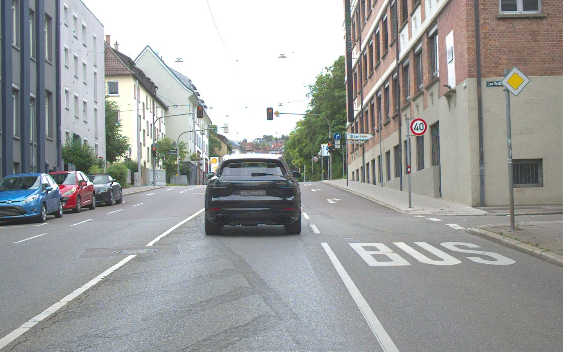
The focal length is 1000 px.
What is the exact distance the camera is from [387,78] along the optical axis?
57.2 meters

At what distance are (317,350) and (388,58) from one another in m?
49.5

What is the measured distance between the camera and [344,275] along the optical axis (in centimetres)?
1337

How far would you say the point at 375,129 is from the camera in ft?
199

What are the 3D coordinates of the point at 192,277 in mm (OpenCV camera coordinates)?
(-1151, 1373, 13279)

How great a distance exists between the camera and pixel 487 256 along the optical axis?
51.7 ft

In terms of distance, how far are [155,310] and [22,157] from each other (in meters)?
32.6

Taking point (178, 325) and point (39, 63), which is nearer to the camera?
point (178, 325)

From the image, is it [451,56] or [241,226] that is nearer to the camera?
[241,226]

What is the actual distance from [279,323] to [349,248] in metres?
7.95

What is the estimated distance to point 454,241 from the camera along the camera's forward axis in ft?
60.6

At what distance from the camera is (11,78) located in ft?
132

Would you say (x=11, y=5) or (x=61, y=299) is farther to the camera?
(x=11, y=5)

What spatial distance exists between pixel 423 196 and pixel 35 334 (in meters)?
30.9

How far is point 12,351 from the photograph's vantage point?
8.15 m

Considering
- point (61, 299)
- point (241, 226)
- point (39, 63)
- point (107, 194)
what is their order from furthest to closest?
point (39, 63) → point (107, 194) → point (241, 226) → point (61, 299)

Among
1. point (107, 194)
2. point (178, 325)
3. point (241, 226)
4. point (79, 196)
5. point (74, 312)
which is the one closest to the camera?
point (178, 325)

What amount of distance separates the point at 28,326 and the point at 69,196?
2326 centimetres

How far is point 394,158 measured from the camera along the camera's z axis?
181ft

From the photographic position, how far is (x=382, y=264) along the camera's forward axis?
47.9 feet

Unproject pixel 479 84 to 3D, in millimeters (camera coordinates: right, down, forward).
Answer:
(6269, -2749, 31454)

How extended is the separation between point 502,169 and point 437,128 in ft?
28.5

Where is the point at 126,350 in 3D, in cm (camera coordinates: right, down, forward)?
(-124, 144, 814)
